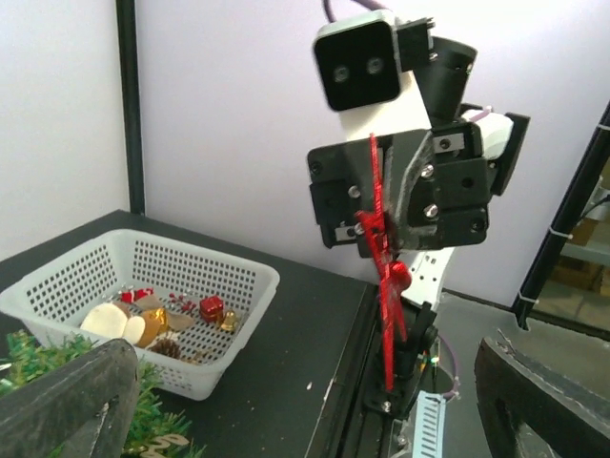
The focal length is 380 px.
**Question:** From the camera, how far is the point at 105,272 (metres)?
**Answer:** About 0.687 m

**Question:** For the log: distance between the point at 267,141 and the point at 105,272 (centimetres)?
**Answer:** About 44.8 cm

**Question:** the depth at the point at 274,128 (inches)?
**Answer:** About 34.2 in

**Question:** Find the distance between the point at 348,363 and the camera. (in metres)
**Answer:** About 0.635 m

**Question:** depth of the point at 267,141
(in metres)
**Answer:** About 0.887 m

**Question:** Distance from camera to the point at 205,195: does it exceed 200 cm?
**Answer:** No

